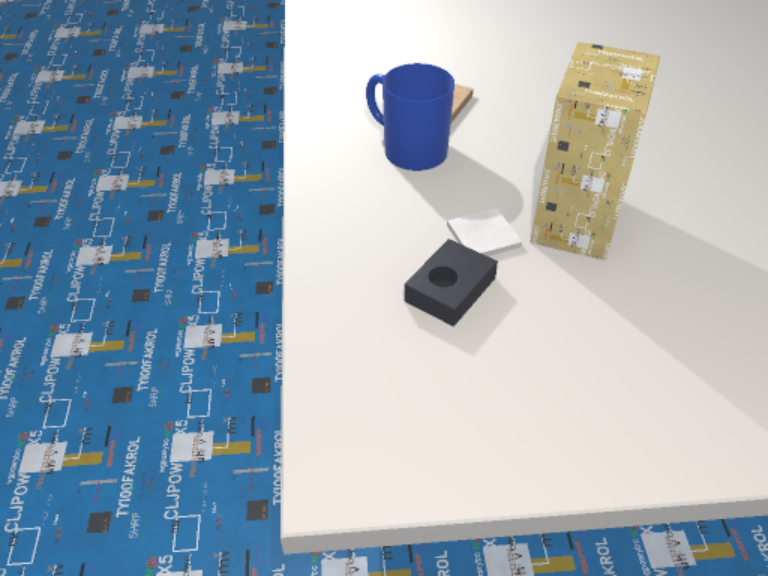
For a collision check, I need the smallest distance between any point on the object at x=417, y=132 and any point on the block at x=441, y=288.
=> 13.4 centimeters.
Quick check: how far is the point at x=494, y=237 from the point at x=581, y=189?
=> 9.9 centimeters.
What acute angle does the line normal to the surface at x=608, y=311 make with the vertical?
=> 0°.
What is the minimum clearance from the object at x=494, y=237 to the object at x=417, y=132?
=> 9.1 centimeters.
